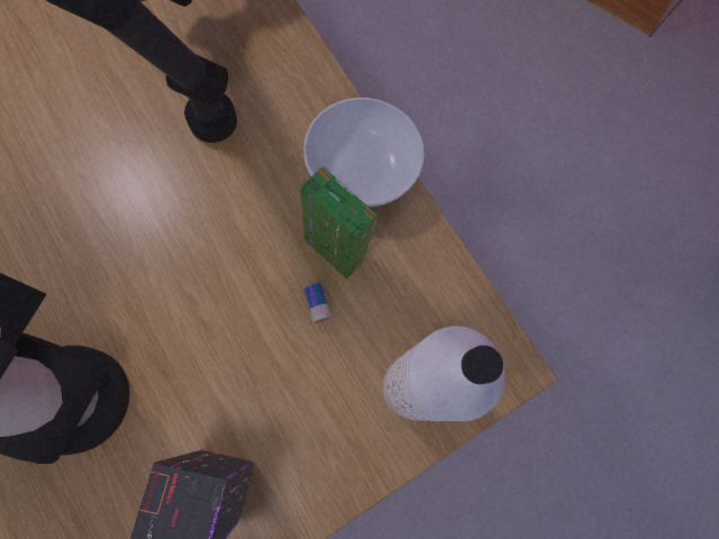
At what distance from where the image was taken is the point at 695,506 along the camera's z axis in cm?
148.9

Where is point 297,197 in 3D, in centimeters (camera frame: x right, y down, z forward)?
(-9.3, -10.9, 77.5)

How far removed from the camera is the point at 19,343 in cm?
55.3

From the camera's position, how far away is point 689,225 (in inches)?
68.37

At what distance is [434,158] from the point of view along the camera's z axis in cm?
173.4

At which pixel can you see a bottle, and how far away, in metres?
(446, 377), 0.447 metres

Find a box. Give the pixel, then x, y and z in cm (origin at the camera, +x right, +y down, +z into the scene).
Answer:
(193, 496), at (-15.0, 20.6, 46.8)

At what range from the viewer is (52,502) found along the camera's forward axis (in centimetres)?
63.8

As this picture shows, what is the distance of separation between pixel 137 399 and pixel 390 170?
482mm

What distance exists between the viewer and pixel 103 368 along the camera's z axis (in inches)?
23.30

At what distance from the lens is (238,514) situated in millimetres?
624

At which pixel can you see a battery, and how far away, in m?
(317, 302), 0.706 m

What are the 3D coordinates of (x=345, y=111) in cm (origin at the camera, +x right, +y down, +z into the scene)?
(-2.1, -23.7, 77.7)

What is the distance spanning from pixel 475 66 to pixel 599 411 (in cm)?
121.7

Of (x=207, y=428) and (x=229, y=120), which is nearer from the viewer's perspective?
(x=207, y=428)

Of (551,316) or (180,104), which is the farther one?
(551,316)

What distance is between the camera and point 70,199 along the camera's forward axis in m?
0.75

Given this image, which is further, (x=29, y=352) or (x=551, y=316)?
(x=551, y=316)

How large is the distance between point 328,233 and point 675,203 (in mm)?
1578

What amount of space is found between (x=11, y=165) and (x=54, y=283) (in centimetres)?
19.8
